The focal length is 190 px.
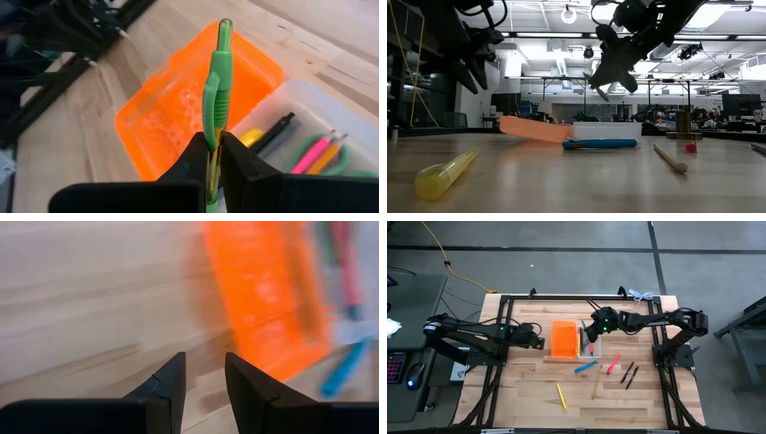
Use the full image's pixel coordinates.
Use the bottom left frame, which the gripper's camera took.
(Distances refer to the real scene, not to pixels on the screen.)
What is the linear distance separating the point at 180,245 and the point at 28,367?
0.623 feet

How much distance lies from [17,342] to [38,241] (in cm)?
9.3

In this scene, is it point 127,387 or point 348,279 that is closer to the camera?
point 127,387

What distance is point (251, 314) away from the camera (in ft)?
0.74

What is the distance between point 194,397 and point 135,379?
68 millimetres

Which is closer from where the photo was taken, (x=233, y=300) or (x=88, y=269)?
(x=88, y=269)

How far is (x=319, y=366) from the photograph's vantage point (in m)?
0.26

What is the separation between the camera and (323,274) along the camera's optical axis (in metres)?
0.26

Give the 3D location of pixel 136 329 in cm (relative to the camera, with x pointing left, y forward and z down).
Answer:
(5.6, 19.6, 0.0)

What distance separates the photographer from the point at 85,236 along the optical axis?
185 mm

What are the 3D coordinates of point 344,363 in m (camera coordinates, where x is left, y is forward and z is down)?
(-0.223, 0.275, 0.049)

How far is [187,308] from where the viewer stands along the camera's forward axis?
8.38 inches

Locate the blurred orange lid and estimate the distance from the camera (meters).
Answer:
(266, 297), 0.232 meters

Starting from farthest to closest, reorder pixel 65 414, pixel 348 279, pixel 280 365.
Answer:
1. pixel 348 279
2. pixel 280 365
3. pixel 65 414

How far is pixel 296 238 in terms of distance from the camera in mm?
250

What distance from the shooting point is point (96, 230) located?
0.19 metres

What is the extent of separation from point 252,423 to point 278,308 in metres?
0.20

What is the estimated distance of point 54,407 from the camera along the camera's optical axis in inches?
1.29
